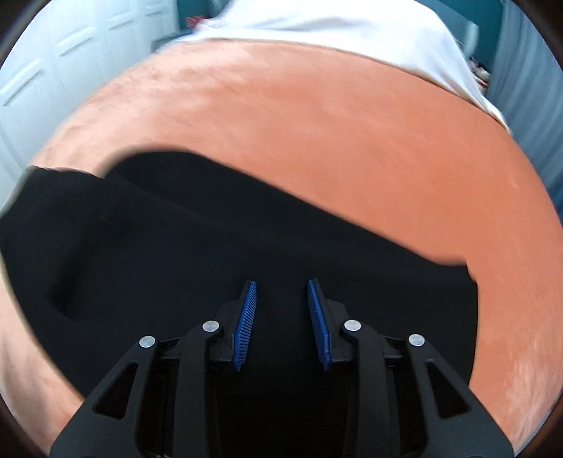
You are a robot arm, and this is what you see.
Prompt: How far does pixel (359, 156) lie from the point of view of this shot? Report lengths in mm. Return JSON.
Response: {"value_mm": 226}

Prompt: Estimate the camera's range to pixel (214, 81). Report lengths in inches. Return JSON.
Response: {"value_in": 13.4}

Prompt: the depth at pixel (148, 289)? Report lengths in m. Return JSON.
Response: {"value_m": 0.129}

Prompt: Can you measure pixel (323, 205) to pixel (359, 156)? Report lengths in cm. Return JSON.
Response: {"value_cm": 9.1}

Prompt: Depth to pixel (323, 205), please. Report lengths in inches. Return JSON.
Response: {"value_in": 7.3}

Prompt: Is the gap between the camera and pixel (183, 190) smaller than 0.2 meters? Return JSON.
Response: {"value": true}

